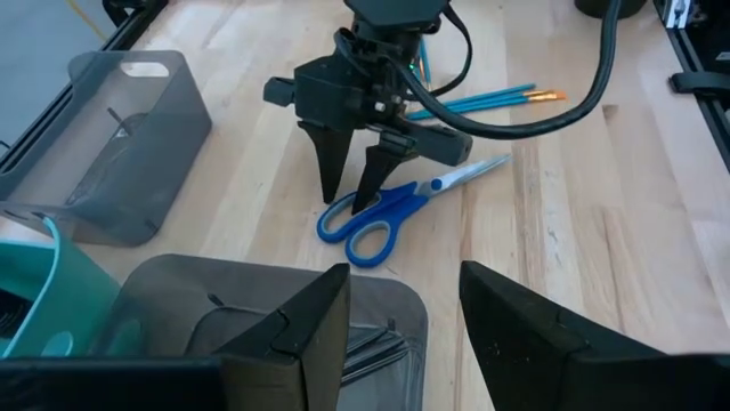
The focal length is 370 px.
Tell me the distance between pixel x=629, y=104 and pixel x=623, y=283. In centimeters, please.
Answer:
~21 centimeters
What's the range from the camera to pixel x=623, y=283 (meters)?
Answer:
~0.28 meters
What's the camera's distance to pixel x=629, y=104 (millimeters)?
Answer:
~379 millimeters
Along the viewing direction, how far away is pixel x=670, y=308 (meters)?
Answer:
~0.27 meters
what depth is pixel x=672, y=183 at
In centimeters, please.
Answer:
~32 centimeters
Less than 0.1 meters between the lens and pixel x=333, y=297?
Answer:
yes
